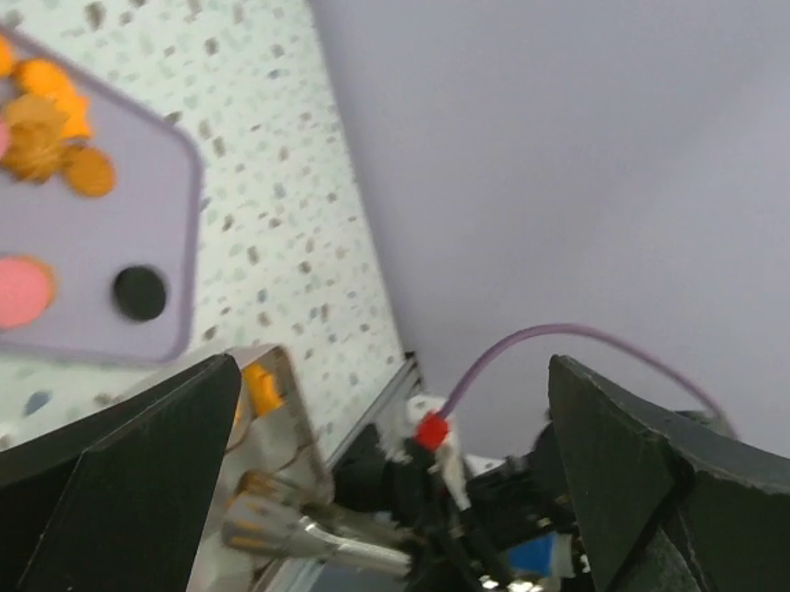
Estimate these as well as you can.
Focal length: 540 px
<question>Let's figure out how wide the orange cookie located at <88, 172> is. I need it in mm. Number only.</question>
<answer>37</answer>
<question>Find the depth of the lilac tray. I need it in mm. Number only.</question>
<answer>455</answer>
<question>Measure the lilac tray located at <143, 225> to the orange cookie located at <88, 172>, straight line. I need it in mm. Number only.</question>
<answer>63</answer>
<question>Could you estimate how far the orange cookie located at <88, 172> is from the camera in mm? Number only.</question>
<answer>406</answer>
